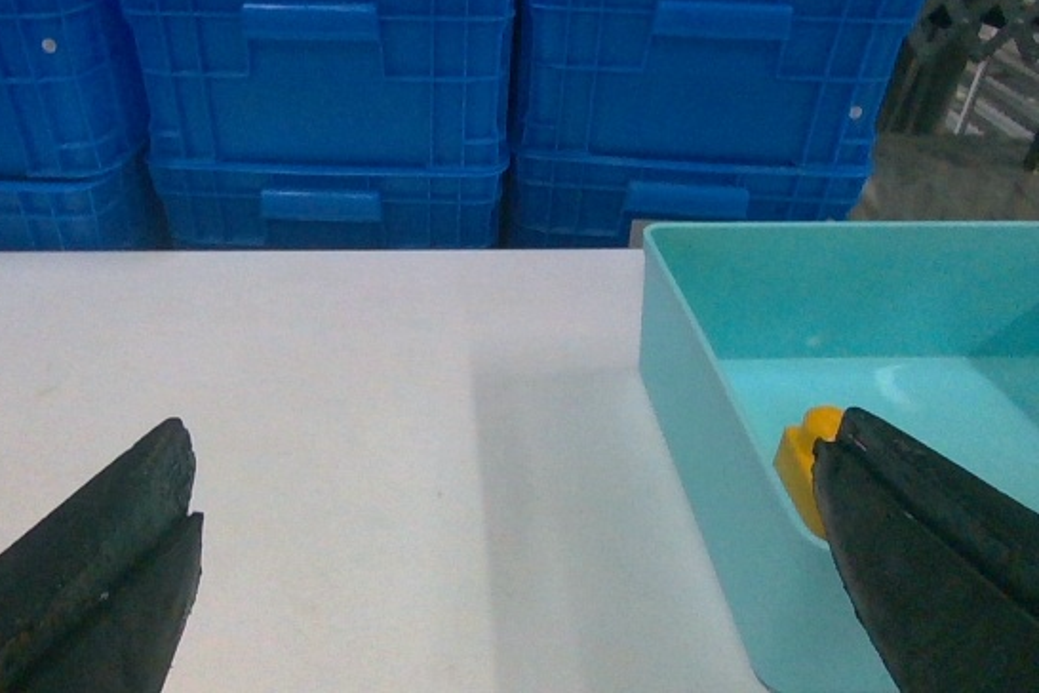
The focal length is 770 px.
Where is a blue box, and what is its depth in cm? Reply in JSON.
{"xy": [665, 65], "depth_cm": 63.9}
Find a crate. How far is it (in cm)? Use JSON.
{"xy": [274, 63], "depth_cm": 60.9}
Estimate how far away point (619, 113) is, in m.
0.665
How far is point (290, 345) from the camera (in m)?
0.527
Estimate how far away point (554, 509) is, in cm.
40.2
